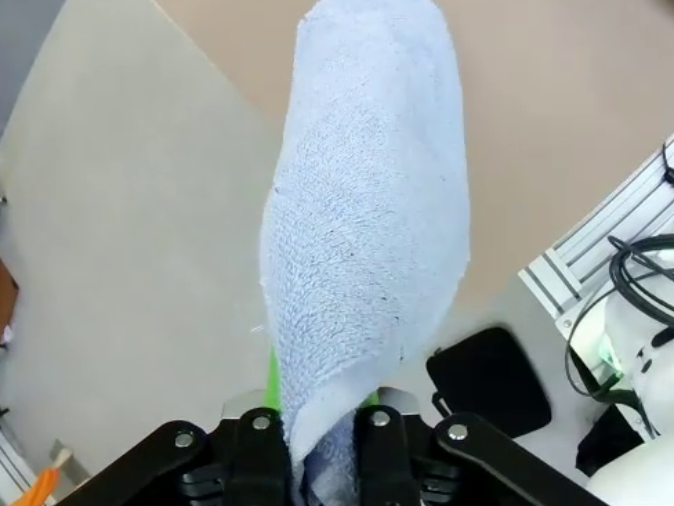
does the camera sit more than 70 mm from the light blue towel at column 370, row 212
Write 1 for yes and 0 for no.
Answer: 1
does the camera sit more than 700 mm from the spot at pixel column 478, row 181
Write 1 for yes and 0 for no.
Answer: 0
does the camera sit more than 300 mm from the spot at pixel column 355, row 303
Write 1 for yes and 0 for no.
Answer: 0
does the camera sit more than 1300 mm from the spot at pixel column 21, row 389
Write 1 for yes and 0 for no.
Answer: 1
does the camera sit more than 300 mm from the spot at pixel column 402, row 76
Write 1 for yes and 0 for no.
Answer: 0
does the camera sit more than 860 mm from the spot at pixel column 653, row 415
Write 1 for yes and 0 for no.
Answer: 0
